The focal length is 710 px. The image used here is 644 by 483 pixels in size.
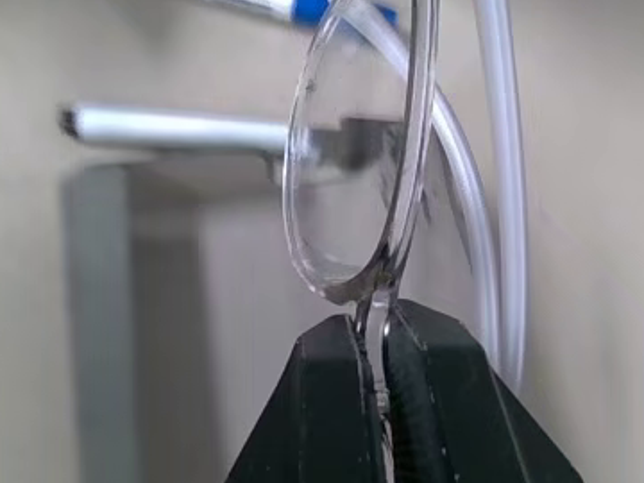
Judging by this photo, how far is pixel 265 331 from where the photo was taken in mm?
191

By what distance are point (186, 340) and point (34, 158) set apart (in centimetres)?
7.0

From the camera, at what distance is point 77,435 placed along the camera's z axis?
0.18 m

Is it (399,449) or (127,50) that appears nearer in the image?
(399,449)

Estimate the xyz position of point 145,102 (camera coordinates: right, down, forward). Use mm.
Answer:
(-52, -40, 210)

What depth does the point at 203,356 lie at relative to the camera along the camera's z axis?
0.611ft

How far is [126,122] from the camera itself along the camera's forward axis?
205mm

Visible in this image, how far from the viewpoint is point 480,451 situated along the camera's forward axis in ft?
0.21

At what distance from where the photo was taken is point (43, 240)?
194mm

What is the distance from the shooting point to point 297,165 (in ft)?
0.48

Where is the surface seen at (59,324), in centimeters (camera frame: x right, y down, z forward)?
(-7.0, 2.2, 18.6)

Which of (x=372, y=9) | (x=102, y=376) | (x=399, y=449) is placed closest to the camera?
(x=399, y=449)

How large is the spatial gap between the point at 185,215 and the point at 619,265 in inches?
4.92

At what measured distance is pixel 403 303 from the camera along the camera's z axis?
95 millimetres

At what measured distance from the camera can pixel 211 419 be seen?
0.18 metres

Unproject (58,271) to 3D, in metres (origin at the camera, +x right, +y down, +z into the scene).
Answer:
(-0.072, 0.008, 0.191)

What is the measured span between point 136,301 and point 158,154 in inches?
1.72

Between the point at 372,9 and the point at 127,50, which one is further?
the point at 127,50

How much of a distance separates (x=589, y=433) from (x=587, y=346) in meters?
0.02

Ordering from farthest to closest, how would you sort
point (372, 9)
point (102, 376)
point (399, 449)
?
point (102, 376) > point (372, 9) > point (399, 449)

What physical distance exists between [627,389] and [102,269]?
148 mm

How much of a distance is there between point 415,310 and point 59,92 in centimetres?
15.7
